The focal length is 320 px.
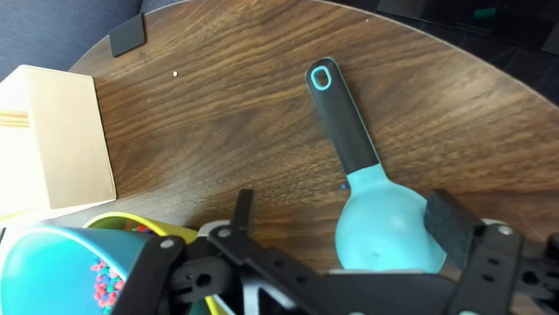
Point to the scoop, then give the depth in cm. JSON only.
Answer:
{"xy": [380, 227], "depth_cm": 17.6}

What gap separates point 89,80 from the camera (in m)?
0.341

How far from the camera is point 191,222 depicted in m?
0.291

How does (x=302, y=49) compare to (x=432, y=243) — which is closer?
(x=432, y=243)

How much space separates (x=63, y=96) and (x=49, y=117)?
28 mm

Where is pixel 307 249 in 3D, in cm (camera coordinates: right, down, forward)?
(1.9, 6.5, 23.3)

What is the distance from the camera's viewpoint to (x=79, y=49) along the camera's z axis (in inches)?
49.47

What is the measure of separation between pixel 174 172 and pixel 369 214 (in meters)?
0.190

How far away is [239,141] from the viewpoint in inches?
10.10

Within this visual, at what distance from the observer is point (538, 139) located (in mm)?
160

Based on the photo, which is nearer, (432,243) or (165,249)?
(165,249)

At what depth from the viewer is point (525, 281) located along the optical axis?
115 mm

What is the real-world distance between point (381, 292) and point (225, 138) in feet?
0.652

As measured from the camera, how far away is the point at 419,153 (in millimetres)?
189

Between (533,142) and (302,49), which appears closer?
(533,142)

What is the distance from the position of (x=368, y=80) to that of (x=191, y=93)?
0.155m

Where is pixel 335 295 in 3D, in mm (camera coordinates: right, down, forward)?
(13, 32, 75)

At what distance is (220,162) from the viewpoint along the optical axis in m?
0.269
